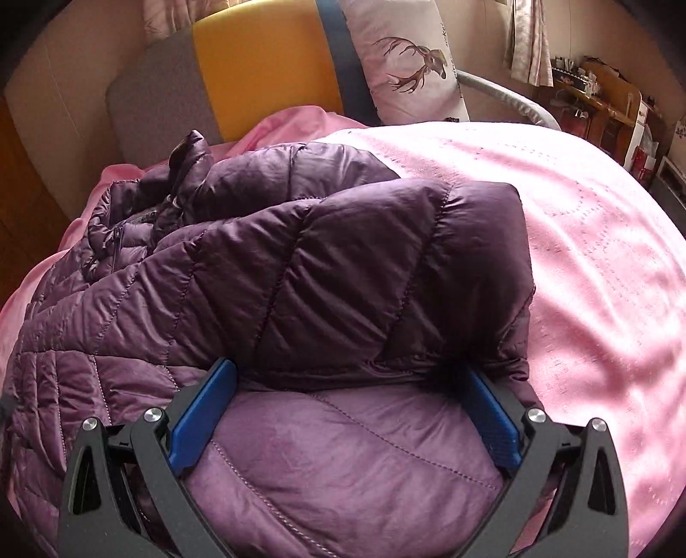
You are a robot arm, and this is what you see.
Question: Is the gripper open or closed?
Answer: The gripper is open, with its two jaws spread apart.

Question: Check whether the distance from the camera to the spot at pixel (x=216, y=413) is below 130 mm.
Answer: yes

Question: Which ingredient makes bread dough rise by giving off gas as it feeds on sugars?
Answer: Yeast

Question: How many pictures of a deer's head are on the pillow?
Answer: There is one deer's head on the pillow.

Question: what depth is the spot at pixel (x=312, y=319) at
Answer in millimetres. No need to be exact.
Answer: 95 mm

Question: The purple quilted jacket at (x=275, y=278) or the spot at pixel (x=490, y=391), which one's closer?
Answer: the spot at pixel (x=490, y=391)

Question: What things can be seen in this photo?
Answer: A quilted purple garment, a bed with pink covers, a headboard, a pillow, curtains, a cluttered desk or table and a gripper are in view.

